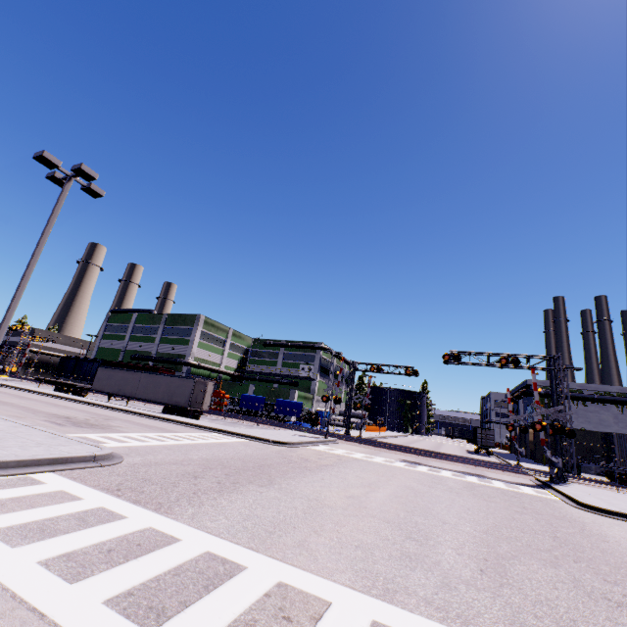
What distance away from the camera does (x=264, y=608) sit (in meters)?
4.02

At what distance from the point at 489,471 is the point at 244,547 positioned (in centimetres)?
2464

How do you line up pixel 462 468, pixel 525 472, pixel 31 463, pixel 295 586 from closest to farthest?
1. pixel 295 586
2. pixel 31 463
3. pixel 462 468
4. pixel 525 472

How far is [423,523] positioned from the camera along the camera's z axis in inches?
338

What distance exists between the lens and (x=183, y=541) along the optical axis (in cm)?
549

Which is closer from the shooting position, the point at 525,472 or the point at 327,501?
the point at 327,501

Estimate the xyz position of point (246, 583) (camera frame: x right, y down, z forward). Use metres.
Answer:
(-0.97, 3.89, 4.52)

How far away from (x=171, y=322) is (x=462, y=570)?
57.1 m

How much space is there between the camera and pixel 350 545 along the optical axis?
6410 mm

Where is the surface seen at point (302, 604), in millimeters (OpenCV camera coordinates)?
(-152, 3922, 4219)

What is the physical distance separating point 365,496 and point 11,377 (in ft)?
219

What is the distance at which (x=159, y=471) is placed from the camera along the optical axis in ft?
32.0

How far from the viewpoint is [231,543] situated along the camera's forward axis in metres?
5.70

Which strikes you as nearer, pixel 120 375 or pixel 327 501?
pixel 327 501

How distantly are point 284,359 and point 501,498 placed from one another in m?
51.0

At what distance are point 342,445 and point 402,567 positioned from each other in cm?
2252

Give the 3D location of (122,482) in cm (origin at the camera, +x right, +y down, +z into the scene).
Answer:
(-497, 441, 817)

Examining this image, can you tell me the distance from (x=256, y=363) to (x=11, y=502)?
59.7m

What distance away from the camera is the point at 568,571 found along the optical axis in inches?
267

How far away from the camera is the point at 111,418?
21.0 m

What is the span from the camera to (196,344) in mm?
52438

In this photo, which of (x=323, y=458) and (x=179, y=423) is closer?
(x=323, y=458)

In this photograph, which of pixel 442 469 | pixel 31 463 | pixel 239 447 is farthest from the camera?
pixel 442 469
